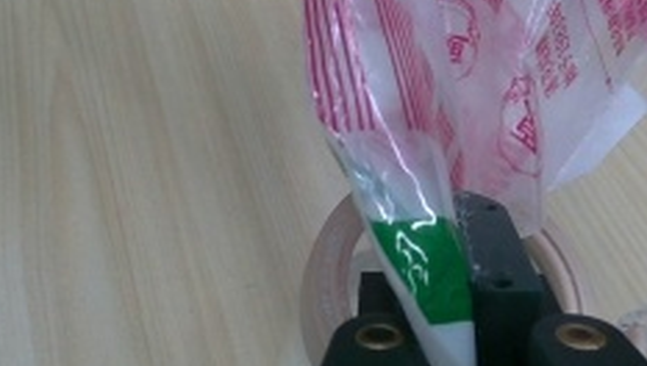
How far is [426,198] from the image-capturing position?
85 mm

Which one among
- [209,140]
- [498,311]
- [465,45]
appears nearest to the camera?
[498,311]

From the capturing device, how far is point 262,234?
258 millimetres

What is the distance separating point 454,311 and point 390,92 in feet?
0.107

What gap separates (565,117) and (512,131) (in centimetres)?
1.4

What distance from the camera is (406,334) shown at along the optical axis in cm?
7.7

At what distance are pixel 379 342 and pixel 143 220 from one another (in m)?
0.193

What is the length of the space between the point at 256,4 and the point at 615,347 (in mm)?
301

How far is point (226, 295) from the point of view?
240 millimetres

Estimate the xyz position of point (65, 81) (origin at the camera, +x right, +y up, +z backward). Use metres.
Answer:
(-0.114, 0.045, -0.285)

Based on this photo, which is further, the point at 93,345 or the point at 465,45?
the point at 93,345

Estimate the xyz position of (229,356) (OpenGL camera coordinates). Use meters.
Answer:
(-0.034, -0.064, -0.227)

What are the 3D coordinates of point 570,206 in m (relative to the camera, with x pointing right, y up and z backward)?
(0.126, -0.012, -0.295)

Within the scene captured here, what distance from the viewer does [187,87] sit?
0.295 meters

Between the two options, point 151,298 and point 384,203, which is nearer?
point 384,203

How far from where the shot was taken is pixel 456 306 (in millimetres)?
79

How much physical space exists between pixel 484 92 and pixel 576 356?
65mm

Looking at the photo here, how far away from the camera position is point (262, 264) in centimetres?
25.0

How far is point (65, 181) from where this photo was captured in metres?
0.257

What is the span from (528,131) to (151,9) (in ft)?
0.813

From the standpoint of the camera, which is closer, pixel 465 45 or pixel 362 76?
pixel 362 76

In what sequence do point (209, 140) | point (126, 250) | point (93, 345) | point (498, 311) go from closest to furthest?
point (498, 311), point (93, 345), point (126, 250), point (209, 140)

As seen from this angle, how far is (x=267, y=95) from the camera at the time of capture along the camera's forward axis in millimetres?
301
